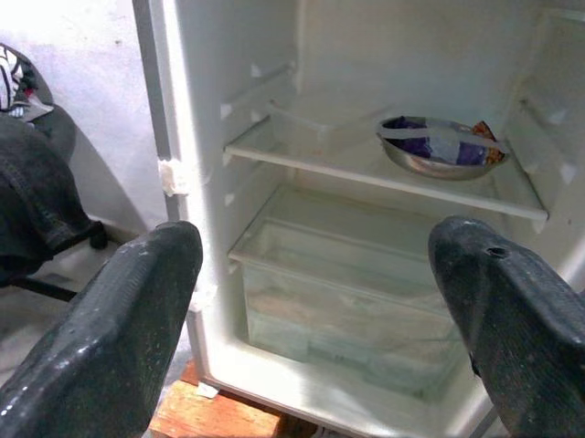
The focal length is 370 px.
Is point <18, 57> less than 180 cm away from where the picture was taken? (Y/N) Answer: Y.
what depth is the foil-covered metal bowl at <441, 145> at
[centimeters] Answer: 44.3 cm.
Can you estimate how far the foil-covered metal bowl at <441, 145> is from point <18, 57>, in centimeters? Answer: 93.6 cm.
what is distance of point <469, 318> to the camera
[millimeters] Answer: 83 mm.
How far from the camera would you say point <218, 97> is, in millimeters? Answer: 440 mm.
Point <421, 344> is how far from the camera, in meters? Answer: 0.552 m.
